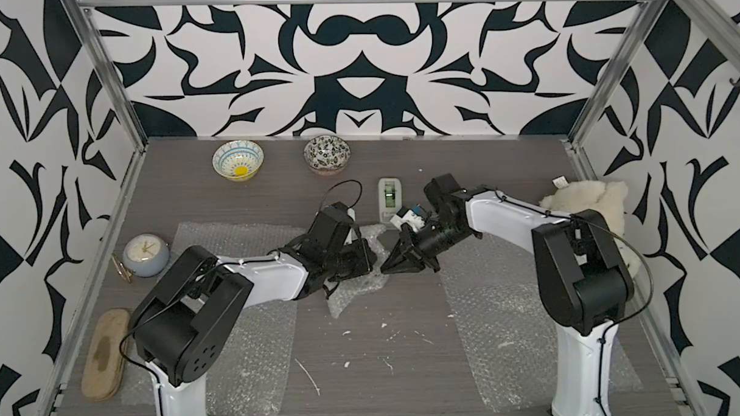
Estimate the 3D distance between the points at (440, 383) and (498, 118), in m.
0.711
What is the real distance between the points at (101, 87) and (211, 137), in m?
0.290
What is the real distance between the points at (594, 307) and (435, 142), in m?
0.743
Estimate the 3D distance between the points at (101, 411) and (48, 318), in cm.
23.3
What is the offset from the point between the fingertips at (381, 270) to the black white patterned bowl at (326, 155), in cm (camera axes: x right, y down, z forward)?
-11.8, -24.7, 24.2
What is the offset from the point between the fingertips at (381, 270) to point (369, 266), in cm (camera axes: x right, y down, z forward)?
-3.0, -2.3, -8.0
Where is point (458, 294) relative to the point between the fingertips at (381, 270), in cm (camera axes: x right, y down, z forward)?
16.1, 5.3, 3.0
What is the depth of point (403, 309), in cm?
93.2
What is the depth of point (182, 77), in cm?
112.4
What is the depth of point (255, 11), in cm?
99.2
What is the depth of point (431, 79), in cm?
113.8
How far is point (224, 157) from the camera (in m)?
1.144
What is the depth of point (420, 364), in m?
0.864
